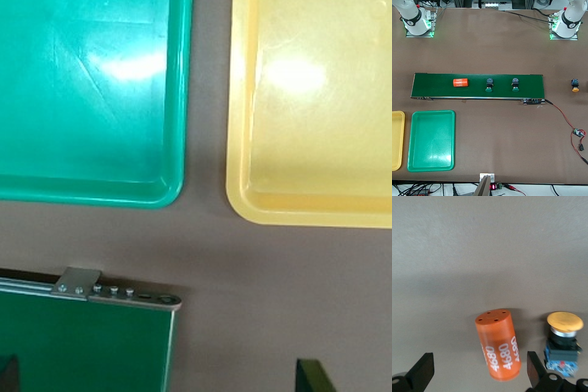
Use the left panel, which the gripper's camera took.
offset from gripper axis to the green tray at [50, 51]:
4.7 inches left and 6.5 inches up
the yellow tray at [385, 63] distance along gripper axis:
11.2 inches
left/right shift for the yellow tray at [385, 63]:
7.5 inches right
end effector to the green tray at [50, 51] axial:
11.7 inches
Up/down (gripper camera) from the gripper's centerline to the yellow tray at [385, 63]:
up
